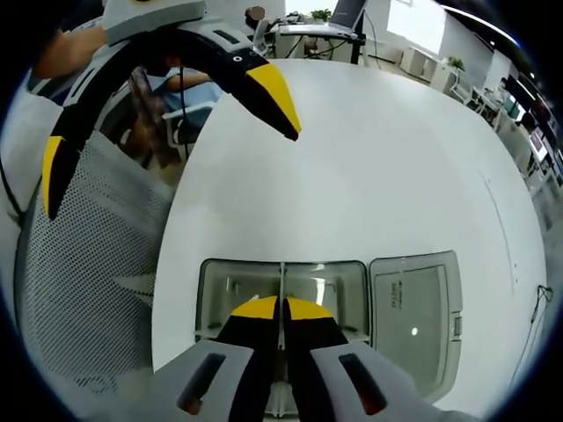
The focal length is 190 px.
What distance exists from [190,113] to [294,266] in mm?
840

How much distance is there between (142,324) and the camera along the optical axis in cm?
13.9

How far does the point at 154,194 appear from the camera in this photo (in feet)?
0.613

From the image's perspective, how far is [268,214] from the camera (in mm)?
190

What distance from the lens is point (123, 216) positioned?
0.496 feet

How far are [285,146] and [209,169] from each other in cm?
10.4

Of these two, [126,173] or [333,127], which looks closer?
[126,173]

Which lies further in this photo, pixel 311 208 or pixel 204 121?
pixel 204 121

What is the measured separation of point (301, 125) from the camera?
25.8 centimetres

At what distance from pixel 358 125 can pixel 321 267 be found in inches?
9.75

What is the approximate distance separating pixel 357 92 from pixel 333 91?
0.193ft

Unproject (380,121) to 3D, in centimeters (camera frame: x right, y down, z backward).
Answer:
(17.4, -16.6, -26.7)

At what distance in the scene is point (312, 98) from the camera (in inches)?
11.87

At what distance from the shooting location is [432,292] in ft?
0.388

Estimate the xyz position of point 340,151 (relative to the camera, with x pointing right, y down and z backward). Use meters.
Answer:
(0.078, -0.085, -0.229)

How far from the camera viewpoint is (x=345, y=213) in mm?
187

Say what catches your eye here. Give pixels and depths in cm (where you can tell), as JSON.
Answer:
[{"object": "tray", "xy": [210, 290], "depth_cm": 12.3}, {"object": "thin clear divider", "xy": [281, 278]}]

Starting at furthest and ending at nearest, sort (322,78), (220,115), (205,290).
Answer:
(322,78) > (220,115) > (205,290)
